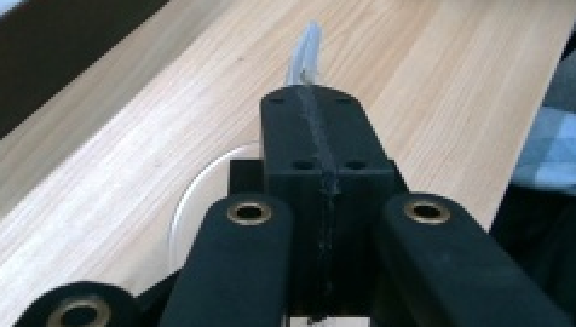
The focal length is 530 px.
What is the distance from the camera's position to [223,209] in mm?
82

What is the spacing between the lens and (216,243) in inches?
2.91

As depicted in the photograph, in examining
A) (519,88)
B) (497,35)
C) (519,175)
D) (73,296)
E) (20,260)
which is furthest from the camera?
(519,175)

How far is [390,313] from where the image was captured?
8.4 centimetres

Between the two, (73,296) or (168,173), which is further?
(168,173)

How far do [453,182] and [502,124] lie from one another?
0.181 ft

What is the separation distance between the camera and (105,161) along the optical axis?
25.5 cm

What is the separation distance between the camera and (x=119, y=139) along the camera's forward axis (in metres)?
0.263

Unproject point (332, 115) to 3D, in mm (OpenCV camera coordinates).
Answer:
(10, -11, 123)

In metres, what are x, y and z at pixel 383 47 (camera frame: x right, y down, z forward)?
(0.059, -0.072, 0.324)

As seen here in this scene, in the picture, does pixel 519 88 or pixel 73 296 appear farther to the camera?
pixel 519 88

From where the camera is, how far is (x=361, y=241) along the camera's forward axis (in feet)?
0.302

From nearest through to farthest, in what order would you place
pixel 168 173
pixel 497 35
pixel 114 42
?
pixel 168 173 < pixel 114 42 < pixel 497 35

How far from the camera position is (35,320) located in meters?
0.060

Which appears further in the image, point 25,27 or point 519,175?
point 519,175

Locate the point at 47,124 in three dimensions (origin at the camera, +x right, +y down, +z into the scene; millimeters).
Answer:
(-122, -20, 261)

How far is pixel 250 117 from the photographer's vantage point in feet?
0.927

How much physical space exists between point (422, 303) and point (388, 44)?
277 mm

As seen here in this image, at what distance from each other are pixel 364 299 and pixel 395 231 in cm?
2.2

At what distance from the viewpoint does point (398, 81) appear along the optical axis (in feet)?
1.021

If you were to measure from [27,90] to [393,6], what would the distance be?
0.229 meters

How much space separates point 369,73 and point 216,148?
0.105 meters

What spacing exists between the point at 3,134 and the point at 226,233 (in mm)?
221
